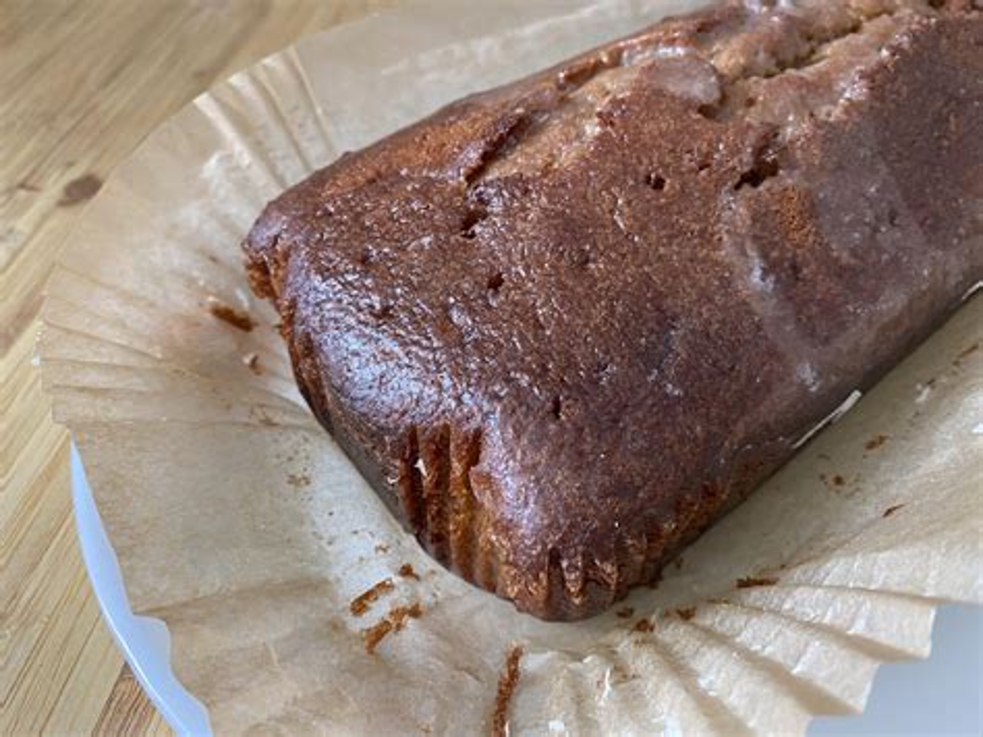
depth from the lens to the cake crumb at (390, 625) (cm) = 42
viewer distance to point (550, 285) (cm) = 41
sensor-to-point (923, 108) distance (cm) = 45
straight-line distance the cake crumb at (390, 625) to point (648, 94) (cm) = 15
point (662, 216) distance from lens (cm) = 42
